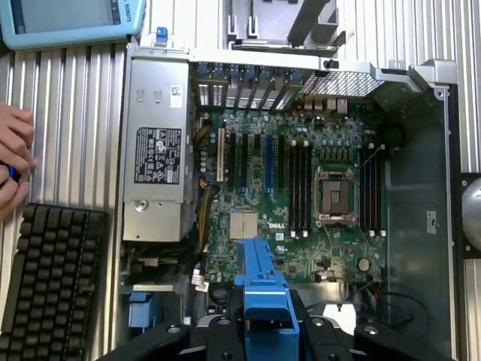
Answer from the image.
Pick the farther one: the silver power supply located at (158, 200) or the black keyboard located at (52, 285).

The black keyboard

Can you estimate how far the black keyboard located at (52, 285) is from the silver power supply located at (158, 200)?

10.1 in

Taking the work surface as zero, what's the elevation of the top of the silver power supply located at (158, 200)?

6.8 in

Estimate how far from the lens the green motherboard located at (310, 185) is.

19.6 in

